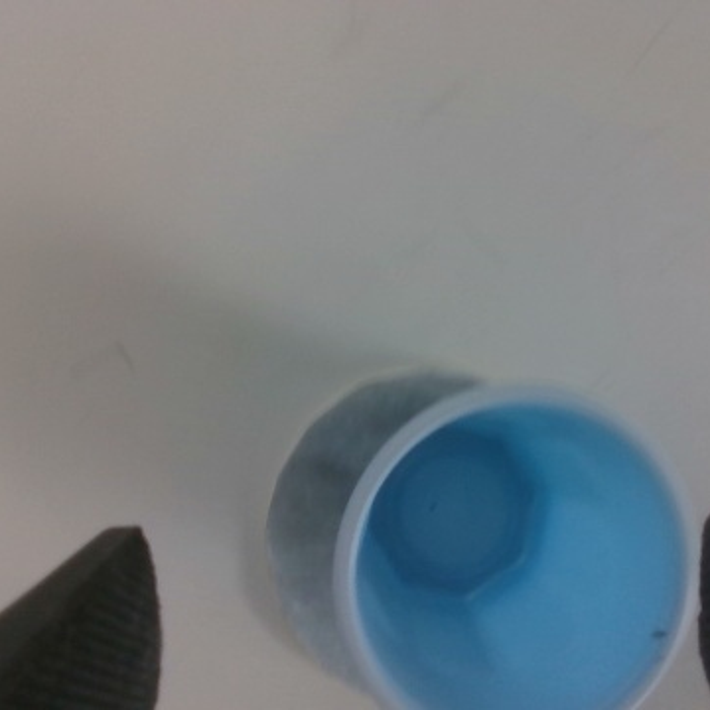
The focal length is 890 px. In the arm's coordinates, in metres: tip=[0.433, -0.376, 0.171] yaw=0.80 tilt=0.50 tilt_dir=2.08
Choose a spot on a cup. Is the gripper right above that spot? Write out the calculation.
Cup: at (484, 551)
Where the gripper would land: (361, 507)
Error right in the picture ~ 0.034 m
Error up in the picture ~ -0.013 m
Picture right, in the arm's axes = (cos(yaw), sin(yaw)) = (cos(0.80), sin(0.80)) = (0.697, 0.717)
Picture up, in the arm's axes = (-sin(yaw), cos(yaw)) = (-0.717, 0.697)
Move = error right * picture right + error up * picture up = 0.034 * (0.697, 0.717) + (-0.013) * (-0.717, 0.697) = (0.033, 0.015) m
Goal = tip + move = (0.433, -0.376) + (0.033, 0.015) = (0.466, -0.361) m
Length of the move = sqrt(0.033**2 + 0.015**2) = 0.036 m
Lined up (within 0.02 m)? 0.036 >= 0.02, so no
